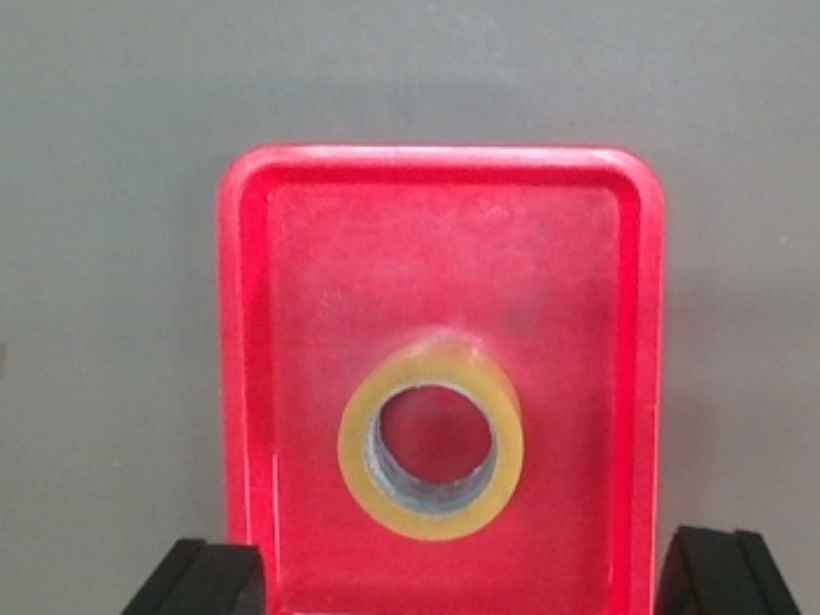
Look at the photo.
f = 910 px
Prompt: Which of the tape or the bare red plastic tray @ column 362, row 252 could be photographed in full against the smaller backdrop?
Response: the tape

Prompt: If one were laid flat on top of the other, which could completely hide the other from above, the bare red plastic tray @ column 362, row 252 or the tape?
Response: the bare red plastic tray

